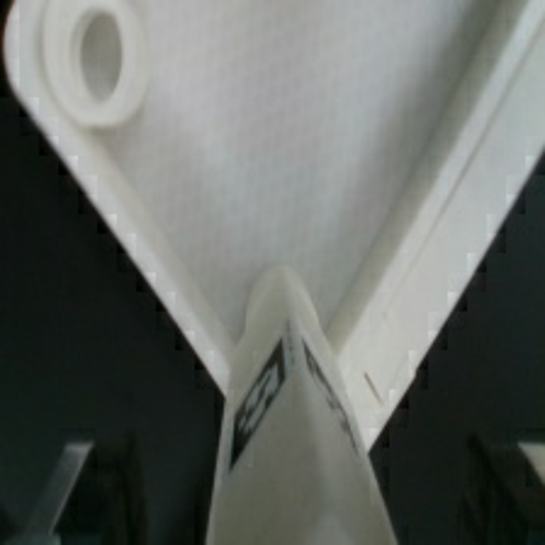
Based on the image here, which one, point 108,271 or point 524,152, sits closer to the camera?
point 524,152

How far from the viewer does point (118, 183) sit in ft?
0.534

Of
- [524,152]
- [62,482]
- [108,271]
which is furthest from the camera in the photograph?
[108,271]

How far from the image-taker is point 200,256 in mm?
182

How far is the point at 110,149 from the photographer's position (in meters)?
0.173

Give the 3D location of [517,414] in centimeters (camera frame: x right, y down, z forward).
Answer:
(12.7, 4.4, 20.4)

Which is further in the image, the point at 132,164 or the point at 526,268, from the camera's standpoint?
the point at 526,268

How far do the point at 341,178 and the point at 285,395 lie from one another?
10.3cm

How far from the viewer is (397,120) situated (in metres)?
0.182

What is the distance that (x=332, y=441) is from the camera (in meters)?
0.079

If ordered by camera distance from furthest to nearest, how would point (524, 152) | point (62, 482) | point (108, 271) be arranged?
point (108, 271)
point (524, 152)
point (62, 482)

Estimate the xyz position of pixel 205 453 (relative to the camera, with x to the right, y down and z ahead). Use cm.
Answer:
(-3.6, 5.3, 19.5)

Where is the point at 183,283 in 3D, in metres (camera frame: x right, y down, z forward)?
(-0.041, 0.004, 0.168)

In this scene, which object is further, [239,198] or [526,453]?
[239,198]

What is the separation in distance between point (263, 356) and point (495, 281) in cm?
14.7

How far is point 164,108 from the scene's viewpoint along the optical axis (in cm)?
17.4

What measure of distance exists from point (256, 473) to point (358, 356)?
9.0cm

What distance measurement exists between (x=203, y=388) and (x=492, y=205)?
0.140m

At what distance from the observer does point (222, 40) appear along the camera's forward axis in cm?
17.3

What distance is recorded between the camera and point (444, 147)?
0.553ft

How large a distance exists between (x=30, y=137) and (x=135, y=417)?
0.087 metres

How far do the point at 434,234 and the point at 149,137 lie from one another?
12.7 centimetres

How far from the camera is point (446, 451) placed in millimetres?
204
